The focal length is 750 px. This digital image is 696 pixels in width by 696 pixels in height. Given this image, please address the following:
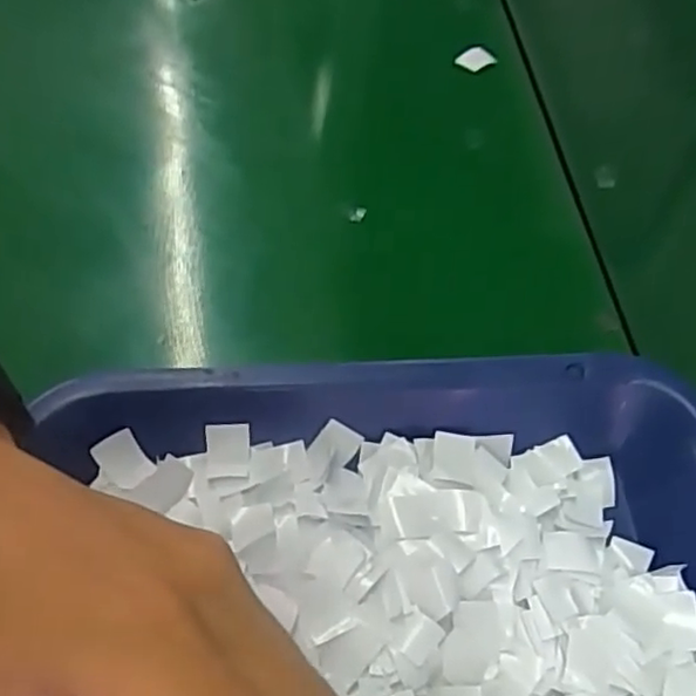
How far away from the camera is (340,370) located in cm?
26.7

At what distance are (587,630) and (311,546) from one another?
9.6 cm

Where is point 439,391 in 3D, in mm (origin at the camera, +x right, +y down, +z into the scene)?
(34, 17, 272)

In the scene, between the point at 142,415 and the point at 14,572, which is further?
the point at 142,415

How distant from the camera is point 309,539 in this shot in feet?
0.811

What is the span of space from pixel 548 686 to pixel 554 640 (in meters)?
0.015

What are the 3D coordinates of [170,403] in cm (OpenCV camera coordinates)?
(-6.1, 2.0, 26.2)

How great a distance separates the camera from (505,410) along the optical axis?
0.277m

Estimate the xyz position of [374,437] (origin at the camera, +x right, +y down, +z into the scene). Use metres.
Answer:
(0.010, 0.034, 0.272)

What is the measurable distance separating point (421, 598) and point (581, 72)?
0.969 m

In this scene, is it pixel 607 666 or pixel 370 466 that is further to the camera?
pixel 370 466

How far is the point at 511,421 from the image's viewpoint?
27.9 cm

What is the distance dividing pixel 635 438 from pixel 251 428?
0.143 meters

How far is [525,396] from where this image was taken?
278 mm

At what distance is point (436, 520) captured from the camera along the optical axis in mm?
254

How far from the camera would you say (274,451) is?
0.270 meters

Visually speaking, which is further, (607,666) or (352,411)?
(352,411)

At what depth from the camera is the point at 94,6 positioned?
436mm

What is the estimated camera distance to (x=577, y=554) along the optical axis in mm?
258

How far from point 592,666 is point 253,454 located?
135 mm

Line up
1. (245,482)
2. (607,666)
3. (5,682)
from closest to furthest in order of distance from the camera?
(5,682) → (607,666) → (245,482)

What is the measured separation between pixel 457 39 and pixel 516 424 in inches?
9.96

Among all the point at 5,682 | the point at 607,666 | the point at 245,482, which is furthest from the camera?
the point at 245,482
